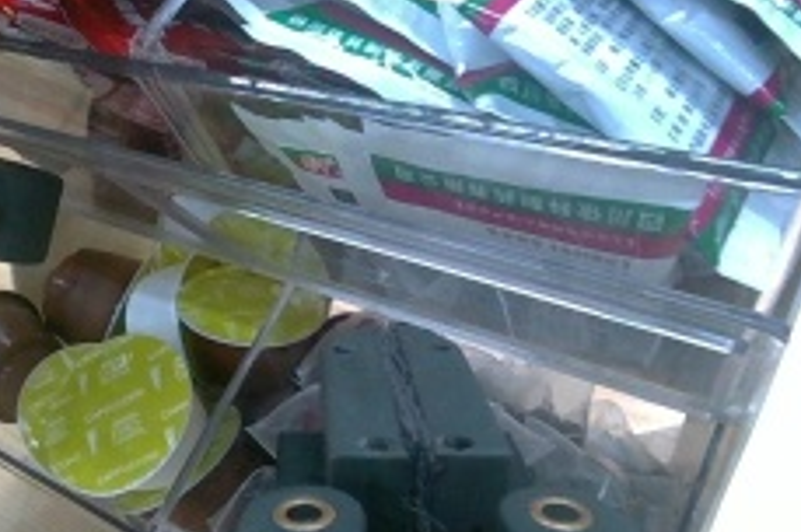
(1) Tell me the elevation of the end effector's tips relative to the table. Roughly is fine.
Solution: about 176 millimetres
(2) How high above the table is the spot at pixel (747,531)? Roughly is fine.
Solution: about 0 millimetres
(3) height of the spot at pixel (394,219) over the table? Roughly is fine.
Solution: about 170 millimetres
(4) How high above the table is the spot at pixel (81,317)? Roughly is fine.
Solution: about 80 millimetres
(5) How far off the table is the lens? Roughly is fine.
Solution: about 253 millimetres
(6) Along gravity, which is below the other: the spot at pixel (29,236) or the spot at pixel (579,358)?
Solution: the spot at pixel (579,358)
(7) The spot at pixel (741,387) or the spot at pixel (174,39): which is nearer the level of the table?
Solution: the spot at pixel (741,387)
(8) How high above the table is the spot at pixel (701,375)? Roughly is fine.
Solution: about 140 millimetres
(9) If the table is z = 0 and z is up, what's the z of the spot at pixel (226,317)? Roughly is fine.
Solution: about 96 millimetres
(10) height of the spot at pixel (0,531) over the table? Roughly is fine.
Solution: about 0 millimetres
